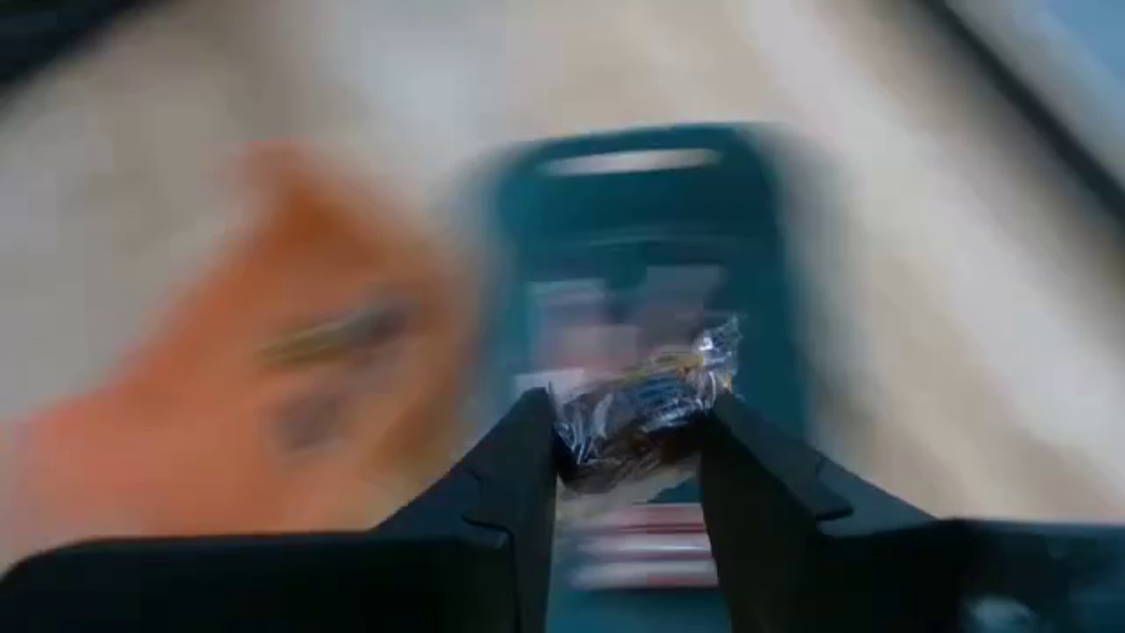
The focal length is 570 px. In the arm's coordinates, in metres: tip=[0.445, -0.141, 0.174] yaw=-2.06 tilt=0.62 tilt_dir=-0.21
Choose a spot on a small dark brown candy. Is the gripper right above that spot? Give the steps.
Small dark brown candy: pixel (642, 422)
Going straight down, the gripper lands at: (629, 415)
Gap right in the image ≈ 0.004 m
Gap up in the image ≈ -0.003 m
Image right, in the arm's axes = (cos(yaw), sin(yaw)) = (cos(-2.06), sin(-2.06)) = (-0.470, -0.883)
Image up, in the arm's axes = (-sin(yaw), cos(yaw)) = (0.883, -0.470)
Move = gap right × image right + gap up × image up = 0.004 × (-0.470, -0.883) + (-0.003) × (0.883, -0.470) = (-0.005, -0.002) m
Target = tip + move = (0.445, -0.141) + (-0.005, -0.002) = (0.440, -0.143) m
Distance to move = √((-0.005)² + (-0.002)²) = 0.005 m
Lined up (within 0.02 m)? 0.005 < 0.02, so yes
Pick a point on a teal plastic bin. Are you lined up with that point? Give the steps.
Teal plastic bin: pixel (635, 194)
Going straight down, the gripper lands at: (629, 415)
Gap right in the image ≈ -0.011 m
Gap up in the image ≈ 0.125 m
Image right, in the arm's axes = (cos(yaw), sin(yaw)) = (cos(-2.06), sin(-2.06)) = (-0.470, -0.883)
Image up, in the arm's axes = (-sin(yaw), cos(yaw)) = (0.883, -0.470)
Move = gap right × image right + gap up × image up = -0.011 × (-0.470, -0.883) + 0.125 × (0.883, -0.470) = (0.116, -0.049) m
Target = tip + move = (0.445, -0.141) + (0.116, -0.049) = (0.561, -0.190) m
Distance to move = √(0.116² + (-0.049)²) = 0.126 m
Lined up (within 0.02 m)? 0.126 ≥ 0.02, so no
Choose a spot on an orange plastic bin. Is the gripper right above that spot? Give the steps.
Orange plastic bin: pixel (264, 352)
Going straight down, the gripper lands at: (629, 415)
Gap right in the image ≈ -0.217 m
Gap up in the image ≈ 0.046 m
Image right, in the arm's axes = (cos(yaw), sin(yaw)) = (cos(-2.06), sin(-2.06)) = (-0.470, -0.883)
Image up, in the arm's axes = (-sin(yaw), cos(yaw)) = (0.883, -0.470)
Move = gap right × image right + gap up × image up = -0.217 × (-0.470, -0.883) + 0.046 × (0.883, -0.470) = (0.143, 0.170) m
Target = tip + move = (0.445, -0.141) + (0.143, 0.170) = (0.588, 0.029) m
Distance to move = √(0.143² + 0.170²) = 0.222 m
Lined up (within 0.02 m)? 0.222 ≥ 0.02, so no
